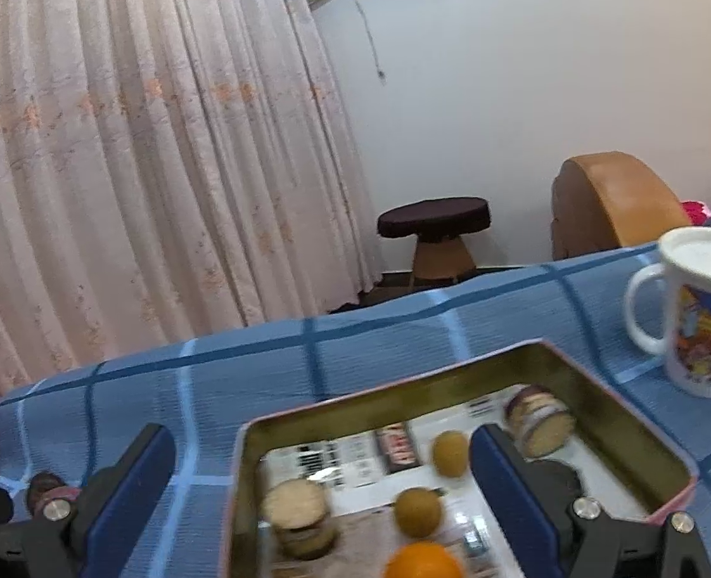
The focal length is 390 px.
Prompt: closer to camera: point (648, 404) or the pink tin at pixel (611, 400)?
Response: Looks like the pink tin at pixel (611, 400).

Prompt: Does point (64, 419) fall at a range of less than 200 mm from the camera? Reply YES or NO.
Response: NO

Prompt: Quick one: depth of point (270, 56)?
Response: 1740 mm.

Prompt: How far from the camera would you say point (345, 408) is?
Response: Point (345, 408) sits about 228 mm away.

Prompt: What's the z-distance of point (418, 32) from the camera?
Response: The camera is 2001 mm from point (418, 32).

